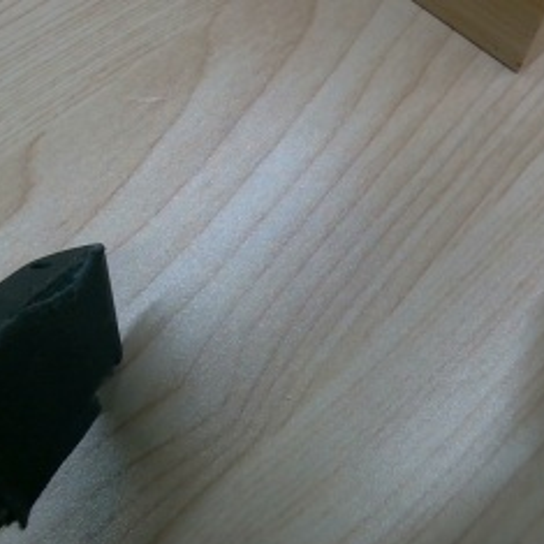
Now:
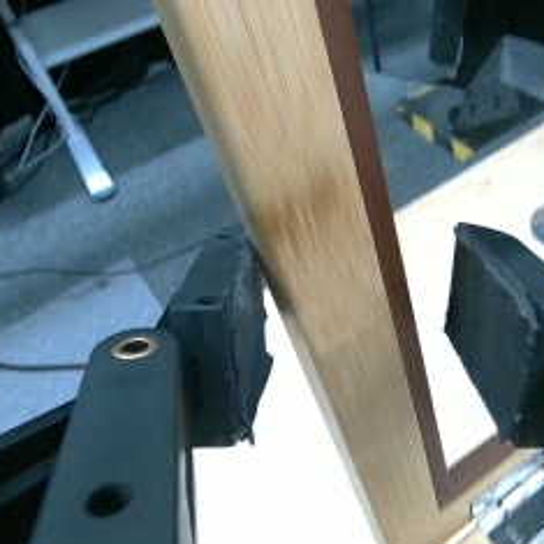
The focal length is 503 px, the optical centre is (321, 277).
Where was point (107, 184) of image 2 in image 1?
out of view
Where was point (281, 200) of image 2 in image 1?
moved
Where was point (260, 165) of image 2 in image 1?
moved
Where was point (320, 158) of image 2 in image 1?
moved
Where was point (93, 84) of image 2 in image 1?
out of view
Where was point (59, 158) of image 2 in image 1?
out of view
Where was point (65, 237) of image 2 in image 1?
out of view
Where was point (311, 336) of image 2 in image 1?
moved
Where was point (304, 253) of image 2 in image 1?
moved
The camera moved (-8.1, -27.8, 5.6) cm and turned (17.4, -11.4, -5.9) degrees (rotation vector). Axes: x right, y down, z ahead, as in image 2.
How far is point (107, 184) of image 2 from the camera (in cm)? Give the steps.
In image 1: out of view, so can't triangulate
Estimated depth: about 146.4 cm
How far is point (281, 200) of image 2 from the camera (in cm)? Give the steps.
In image 1: it moved, so can't triangulate
Estimated depth: about 8.1 cm
